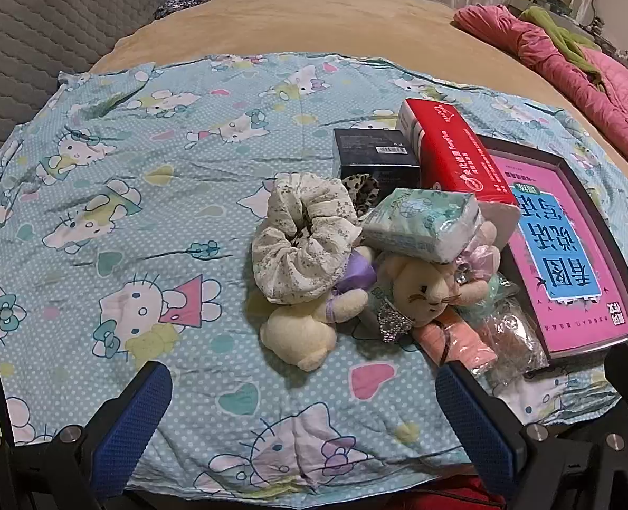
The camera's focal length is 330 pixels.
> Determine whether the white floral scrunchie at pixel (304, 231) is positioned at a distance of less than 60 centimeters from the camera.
Yes
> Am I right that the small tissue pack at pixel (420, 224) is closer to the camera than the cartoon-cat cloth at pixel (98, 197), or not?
Yes
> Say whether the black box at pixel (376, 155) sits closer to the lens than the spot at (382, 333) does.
No
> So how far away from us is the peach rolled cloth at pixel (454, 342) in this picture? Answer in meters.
The peach rolled cloth at pixel (454, 342) sits about 0.223 meters away.
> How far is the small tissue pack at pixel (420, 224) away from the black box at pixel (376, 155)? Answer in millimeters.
I'd say 117 millimeters.
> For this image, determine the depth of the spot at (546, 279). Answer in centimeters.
28.7 centimeters from the camera.
